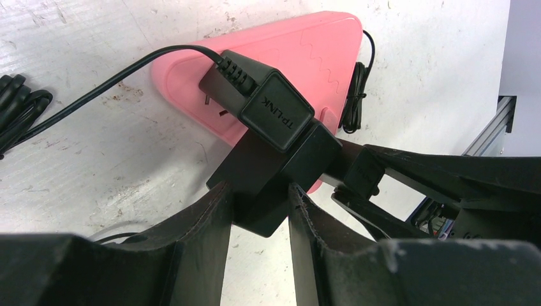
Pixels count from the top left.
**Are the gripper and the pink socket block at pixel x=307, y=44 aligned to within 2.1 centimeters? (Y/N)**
N.

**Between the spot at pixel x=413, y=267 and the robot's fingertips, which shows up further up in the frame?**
The robot's fingertips.

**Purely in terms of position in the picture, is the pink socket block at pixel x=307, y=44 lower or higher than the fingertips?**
Higher.

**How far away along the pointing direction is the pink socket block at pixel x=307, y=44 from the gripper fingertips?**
Roughly 76 millimeters.

